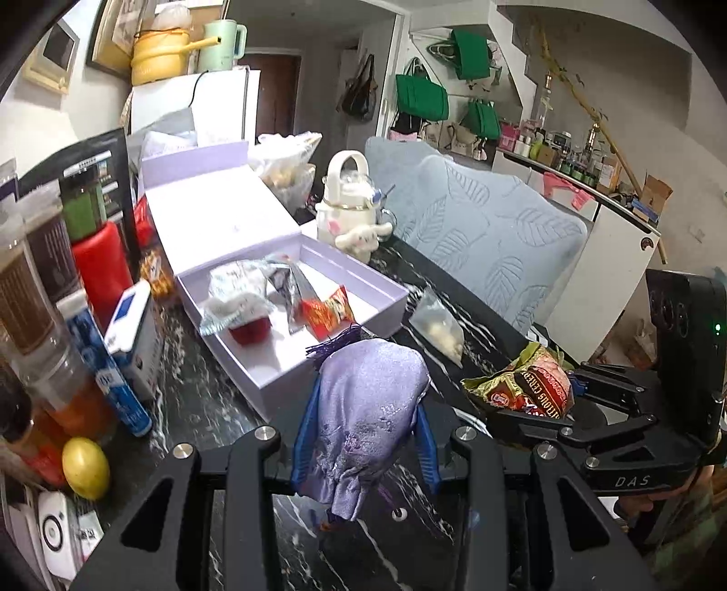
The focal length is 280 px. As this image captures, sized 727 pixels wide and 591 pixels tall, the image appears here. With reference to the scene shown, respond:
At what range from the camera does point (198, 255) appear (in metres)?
0.341

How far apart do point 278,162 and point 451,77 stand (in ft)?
7.403

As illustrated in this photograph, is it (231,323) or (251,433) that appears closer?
(251,433)

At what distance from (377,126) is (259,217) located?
1.823 metres

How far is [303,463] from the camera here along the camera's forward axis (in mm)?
74

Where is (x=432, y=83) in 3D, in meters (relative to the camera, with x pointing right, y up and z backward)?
(0.525, 1.666, -1.528)

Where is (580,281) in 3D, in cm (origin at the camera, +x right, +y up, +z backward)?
(124.7, 14.9, -122.8)

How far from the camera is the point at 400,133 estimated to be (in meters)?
1.749

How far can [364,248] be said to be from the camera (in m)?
0.420

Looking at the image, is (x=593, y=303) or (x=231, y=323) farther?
(x=593, y=303)

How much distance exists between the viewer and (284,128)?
3219mm

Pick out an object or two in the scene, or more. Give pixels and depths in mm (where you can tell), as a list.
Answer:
- open lilac box (364, 277): 396 mm
- red canister (100, 268)
- white plush kettle (350, 209): 394 mm
- red wrapper (325, 312): 334 mm
- lemon (87, 468)
- leaf-patterned cushion (491, 246): 563 mm

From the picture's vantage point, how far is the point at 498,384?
14.0cm

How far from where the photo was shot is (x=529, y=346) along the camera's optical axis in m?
0.181

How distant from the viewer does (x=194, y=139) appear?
47.0 cm

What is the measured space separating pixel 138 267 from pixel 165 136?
1.083 feet

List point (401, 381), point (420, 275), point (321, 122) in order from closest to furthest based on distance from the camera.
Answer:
point (401, 381) → point (420, 275) → point (321, 122)

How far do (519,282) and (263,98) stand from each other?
3.931m
